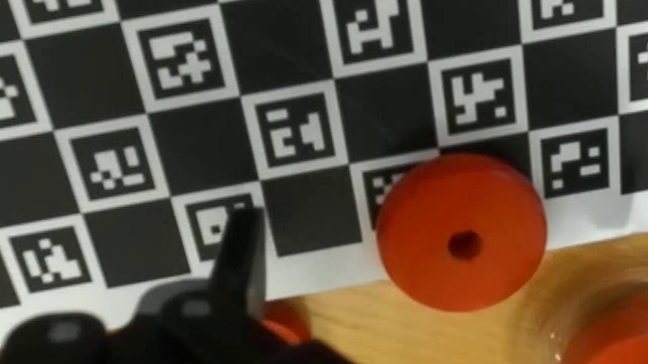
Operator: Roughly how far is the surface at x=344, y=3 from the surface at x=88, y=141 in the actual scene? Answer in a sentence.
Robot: My estimate is 2.4 inches.
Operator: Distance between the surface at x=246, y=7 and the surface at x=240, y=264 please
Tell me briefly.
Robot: About 2.0 inches.
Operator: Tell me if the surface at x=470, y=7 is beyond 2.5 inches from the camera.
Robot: Yes.
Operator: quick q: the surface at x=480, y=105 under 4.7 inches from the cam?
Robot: No.
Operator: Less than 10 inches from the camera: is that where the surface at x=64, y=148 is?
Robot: Yes.
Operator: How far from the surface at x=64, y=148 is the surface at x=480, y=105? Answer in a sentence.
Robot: The distance is about 3.5 inches.
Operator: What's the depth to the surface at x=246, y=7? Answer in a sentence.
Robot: The surface at x=246, y=7 sits about 5.8 inches away.
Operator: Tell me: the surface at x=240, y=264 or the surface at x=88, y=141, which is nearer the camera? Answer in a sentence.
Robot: It's the surface at x=240, y=264.
